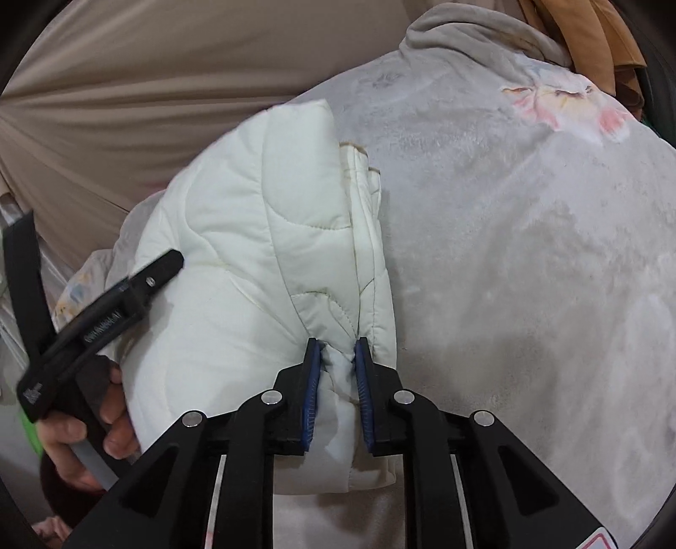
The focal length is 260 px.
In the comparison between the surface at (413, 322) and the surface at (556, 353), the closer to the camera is the surface at (556, 353).
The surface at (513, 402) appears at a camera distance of 92 millimetres.
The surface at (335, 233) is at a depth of 131 millimetres.
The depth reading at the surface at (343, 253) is 129 millimetres.
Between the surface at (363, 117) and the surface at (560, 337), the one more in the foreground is the surface at (560, 337).
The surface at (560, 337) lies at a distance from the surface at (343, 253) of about 122 millimetres.
